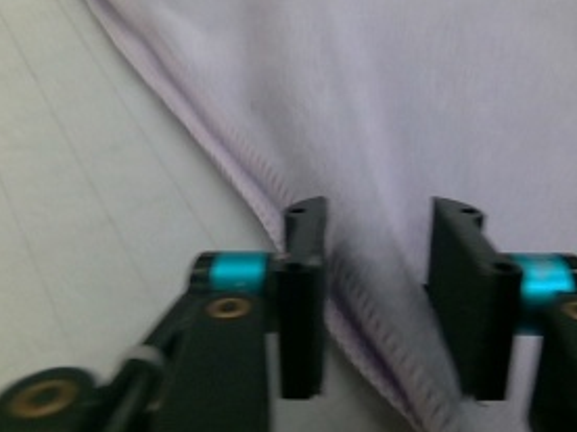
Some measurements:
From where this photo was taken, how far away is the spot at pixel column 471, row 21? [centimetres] 17.6 cm
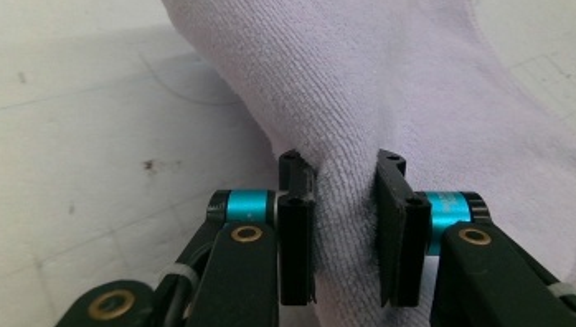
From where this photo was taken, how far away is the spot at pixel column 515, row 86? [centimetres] 22.4 cm
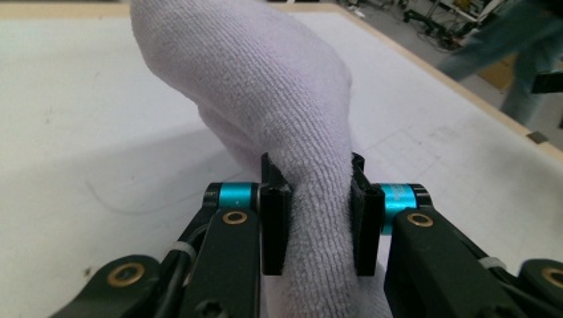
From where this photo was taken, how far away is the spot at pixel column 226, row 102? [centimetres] 9.8 cm
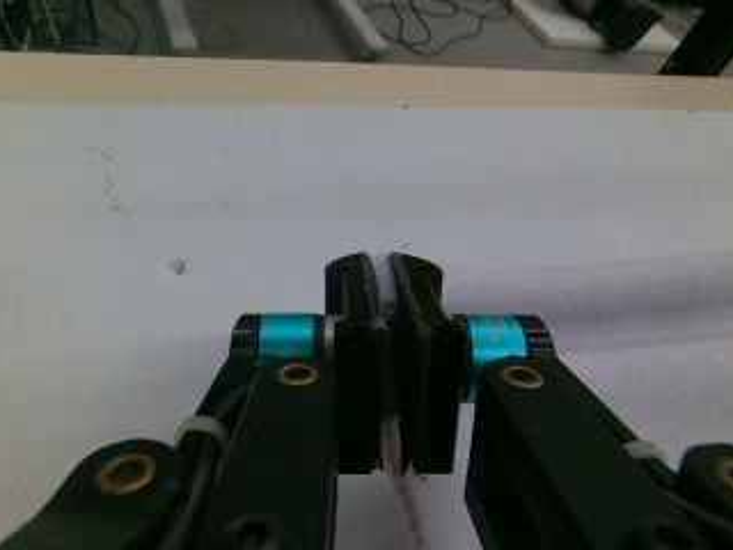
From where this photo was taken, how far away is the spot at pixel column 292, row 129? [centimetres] 22.2 cm
